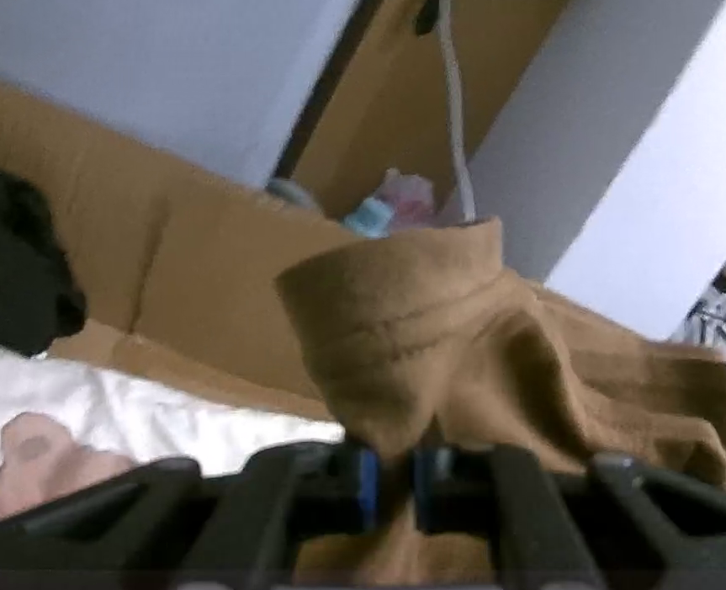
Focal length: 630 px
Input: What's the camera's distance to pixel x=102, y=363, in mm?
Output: Estimated at 639 millimetres.
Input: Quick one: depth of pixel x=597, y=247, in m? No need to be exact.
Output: Estimated at 0.67 metres.
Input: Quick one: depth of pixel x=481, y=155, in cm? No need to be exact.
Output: About 93 centimetres from the camera.
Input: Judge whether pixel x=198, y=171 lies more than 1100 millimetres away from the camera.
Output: no
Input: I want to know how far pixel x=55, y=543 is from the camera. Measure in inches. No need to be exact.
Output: Maybe 3 inches.
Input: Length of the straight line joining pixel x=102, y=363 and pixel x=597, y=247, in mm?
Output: It comes to 571 millimetres.
